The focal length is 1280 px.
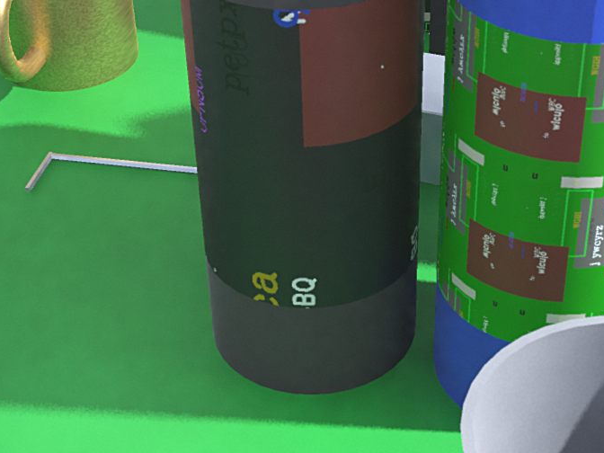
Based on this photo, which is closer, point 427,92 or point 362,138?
point 362,138

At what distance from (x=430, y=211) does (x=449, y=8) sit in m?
0.174

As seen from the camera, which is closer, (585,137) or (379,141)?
(585,137)

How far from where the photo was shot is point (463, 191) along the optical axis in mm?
393

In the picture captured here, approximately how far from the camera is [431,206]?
0.539 m

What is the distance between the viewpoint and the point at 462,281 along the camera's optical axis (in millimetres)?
412

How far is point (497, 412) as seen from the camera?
336 mm

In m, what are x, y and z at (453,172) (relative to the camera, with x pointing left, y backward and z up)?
(-0.047, -0.396, 0.017)

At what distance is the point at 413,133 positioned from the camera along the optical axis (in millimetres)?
411

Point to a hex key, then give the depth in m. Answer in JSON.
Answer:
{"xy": [105, 163], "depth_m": 0.570}

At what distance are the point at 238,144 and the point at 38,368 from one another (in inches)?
5.09

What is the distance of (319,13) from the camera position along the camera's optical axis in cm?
36.2

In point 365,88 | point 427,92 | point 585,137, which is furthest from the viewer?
point 427,92

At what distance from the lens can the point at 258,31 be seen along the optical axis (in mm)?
368

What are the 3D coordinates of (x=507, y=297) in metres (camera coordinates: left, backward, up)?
(-0.064, -0.401, -0.022)

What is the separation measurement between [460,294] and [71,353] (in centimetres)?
14.9

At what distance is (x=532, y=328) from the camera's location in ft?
1.323

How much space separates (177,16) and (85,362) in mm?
269
